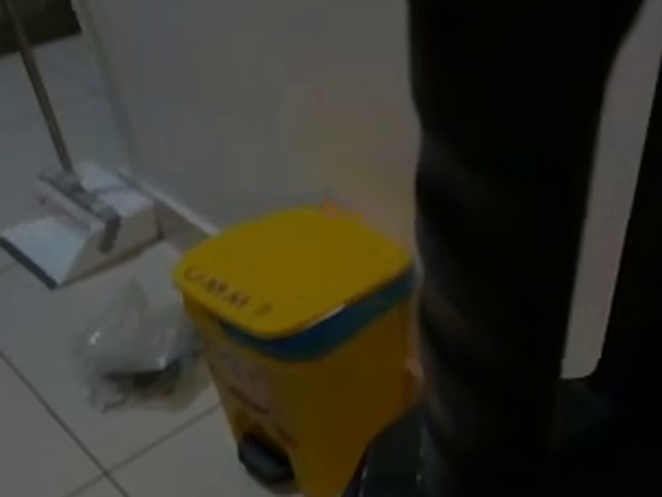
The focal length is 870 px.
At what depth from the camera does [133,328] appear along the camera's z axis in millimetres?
1155

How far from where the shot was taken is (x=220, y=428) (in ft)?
3.655

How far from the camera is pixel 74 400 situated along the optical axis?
1.184m

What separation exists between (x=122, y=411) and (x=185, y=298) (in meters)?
0.294

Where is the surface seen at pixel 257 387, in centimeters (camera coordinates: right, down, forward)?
(-7.6, 14.7, 93.2)

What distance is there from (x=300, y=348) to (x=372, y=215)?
0.616ft

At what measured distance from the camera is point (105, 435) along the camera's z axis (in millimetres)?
1126

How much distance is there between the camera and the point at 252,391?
95.2 centimetres

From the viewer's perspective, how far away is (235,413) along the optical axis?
103.4cm

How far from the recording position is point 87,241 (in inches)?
54.90

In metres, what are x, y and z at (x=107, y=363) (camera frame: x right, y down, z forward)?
(-0.280, 0.148, 1.148)

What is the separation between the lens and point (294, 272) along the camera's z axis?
918mm

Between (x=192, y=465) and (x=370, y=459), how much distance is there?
102.8 centimetres

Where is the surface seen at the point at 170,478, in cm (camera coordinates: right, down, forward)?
(-19.0, 27.5, 105.6)

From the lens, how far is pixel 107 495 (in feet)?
3.423
